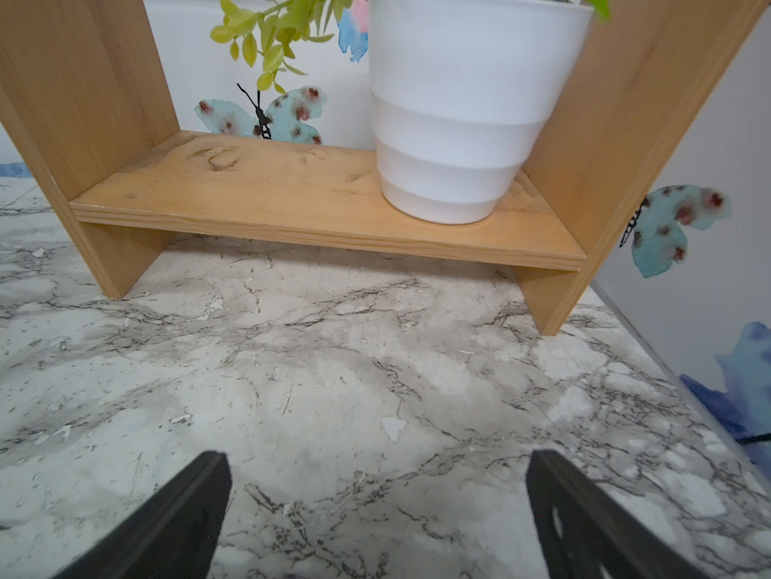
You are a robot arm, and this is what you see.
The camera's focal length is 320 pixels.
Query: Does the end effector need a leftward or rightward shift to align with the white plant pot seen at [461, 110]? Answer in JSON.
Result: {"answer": "right"}
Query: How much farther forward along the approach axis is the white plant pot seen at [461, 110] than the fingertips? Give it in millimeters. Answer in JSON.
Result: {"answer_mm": 142}
